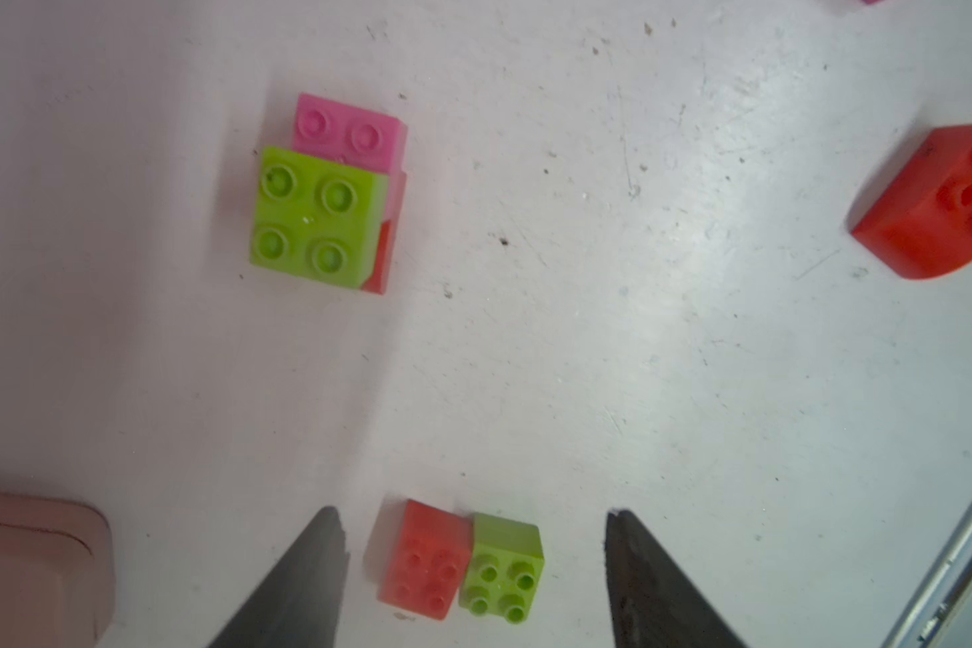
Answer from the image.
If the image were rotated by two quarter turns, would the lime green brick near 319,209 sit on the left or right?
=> right
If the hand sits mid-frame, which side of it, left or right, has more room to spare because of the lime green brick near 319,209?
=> right
